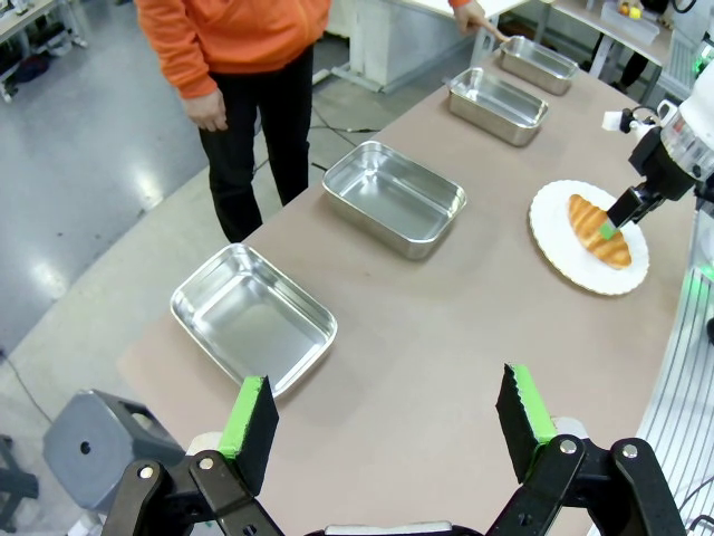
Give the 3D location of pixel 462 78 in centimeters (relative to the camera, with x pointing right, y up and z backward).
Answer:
(21.0, 38.8, -72.4)

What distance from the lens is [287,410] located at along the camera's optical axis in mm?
442

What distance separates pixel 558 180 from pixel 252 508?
2.344ft

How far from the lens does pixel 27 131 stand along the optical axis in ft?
7.184

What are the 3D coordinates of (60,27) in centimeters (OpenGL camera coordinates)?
(-294.4, 245.1, -267.8)

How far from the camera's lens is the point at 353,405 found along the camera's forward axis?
446 millimetres

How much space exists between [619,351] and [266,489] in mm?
493

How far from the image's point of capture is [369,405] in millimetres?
446

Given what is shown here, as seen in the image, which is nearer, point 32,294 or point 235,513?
point 235,513

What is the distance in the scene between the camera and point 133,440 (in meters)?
0.799

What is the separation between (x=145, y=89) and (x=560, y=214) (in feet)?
9.044

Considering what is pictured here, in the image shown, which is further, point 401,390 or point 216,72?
point 216,72

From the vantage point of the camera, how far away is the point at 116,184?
6.119ft

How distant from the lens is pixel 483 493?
1.287 feet

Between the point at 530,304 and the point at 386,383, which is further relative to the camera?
the point at 530,304

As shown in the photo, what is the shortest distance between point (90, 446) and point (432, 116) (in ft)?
3.550

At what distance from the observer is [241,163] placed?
1117 millimetres

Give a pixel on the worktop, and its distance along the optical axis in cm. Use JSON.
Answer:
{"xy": [446, 336], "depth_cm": 49.2}
